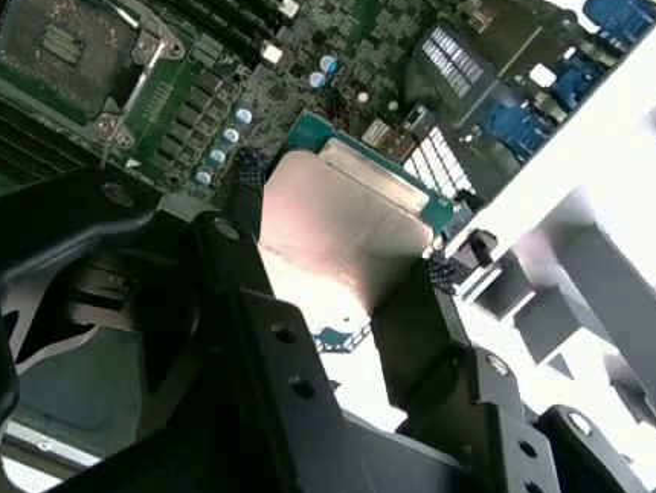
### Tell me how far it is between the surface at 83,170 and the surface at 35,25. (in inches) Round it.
9

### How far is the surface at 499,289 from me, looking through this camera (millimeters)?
365

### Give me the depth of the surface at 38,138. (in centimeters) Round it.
31

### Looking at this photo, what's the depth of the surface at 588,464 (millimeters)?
102

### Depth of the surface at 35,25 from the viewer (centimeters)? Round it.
28

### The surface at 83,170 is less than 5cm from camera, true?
No.

